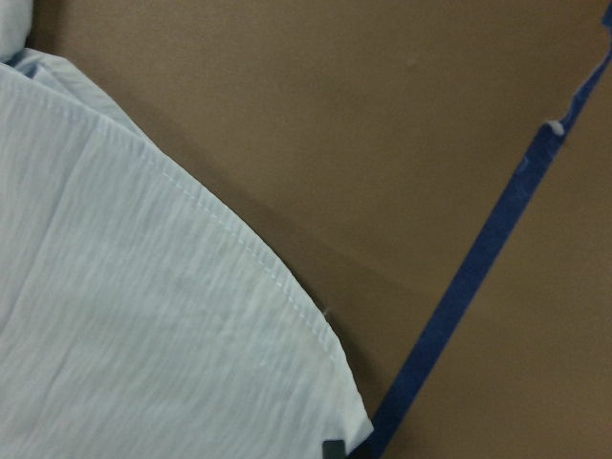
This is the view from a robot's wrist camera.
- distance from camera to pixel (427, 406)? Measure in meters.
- 0.172 meters.
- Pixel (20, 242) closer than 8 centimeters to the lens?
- Nope.
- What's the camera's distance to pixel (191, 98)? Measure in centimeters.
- 18.7 centimeters.
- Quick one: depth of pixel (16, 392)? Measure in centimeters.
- 19.3 centimeters.
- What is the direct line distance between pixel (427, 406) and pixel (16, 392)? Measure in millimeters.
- 176 millimeters.
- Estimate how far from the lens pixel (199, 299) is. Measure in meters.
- 0.181 meters.
